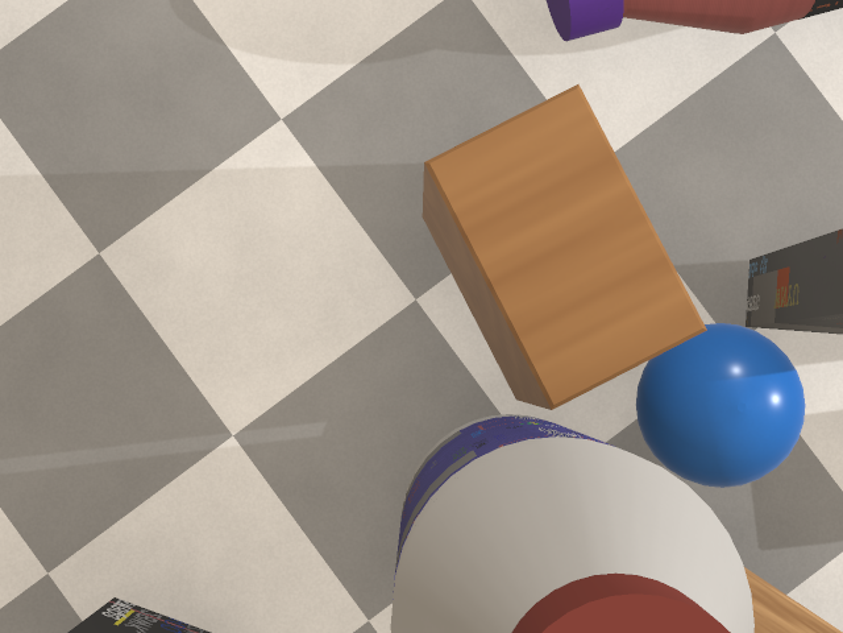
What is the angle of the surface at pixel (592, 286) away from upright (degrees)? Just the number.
90

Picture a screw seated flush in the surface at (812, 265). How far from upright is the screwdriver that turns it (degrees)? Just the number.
90

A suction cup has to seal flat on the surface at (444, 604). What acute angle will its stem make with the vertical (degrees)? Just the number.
66

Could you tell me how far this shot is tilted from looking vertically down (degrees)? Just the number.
3

